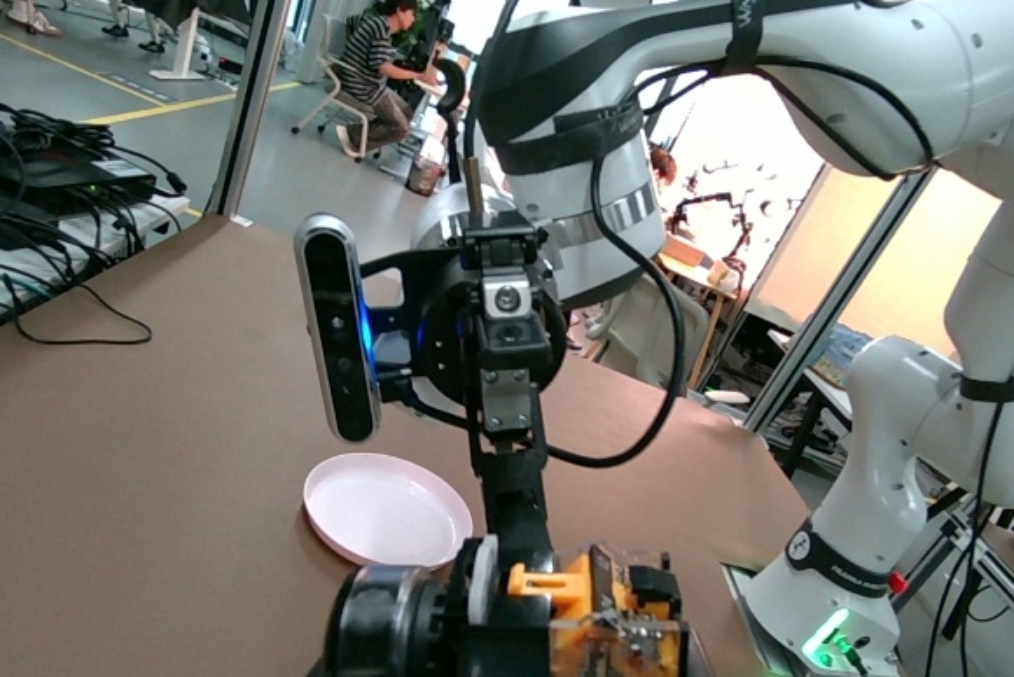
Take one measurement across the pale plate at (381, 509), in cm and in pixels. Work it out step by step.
Physical size ≈ 17.9 cm
Opposite edges: (306, 507), (468, 511)
Size in pixels = sqrt((468 - 306)^2 + (511 - 507)^2) = 162 px
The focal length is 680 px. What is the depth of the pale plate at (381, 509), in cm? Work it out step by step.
Depth = focal length * physical size / size in pixels = 680 * 17.9 / 162 = 75.1 cm
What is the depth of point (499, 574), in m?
0.134
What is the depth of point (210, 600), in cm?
55.5
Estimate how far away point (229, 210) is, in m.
1.228
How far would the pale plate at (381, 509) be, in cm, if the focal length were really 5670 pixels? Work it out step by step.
Depth = focal length * physical size / size in pixels = 5670 * 17.9 / 162 = 626.5 cm
